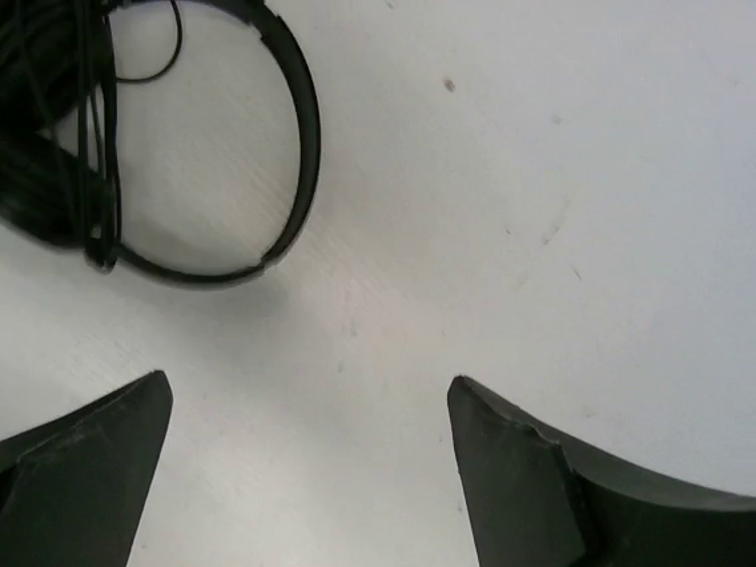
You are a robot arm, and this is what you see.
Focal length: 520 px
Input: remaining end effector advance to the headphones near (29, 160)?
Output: Looks like 12.8 cm.
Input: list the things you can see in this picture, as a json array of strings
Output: ["headphones", "headphone cable", "white surface", "gripper fingers"]
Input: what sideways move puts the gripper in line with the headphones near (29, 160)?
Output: Should be 13.3 cm to the left.
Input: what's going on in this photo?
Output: a pair of black headphones with its cord bundled up lies on a scuffed white surface, with two dark gripper fingers reaching in from the bottom.
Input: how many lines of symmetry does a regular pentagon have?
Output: a regular pentagon has five lines of symmetry.
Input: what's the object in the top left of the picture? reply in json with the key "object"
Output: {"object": "headphones"}
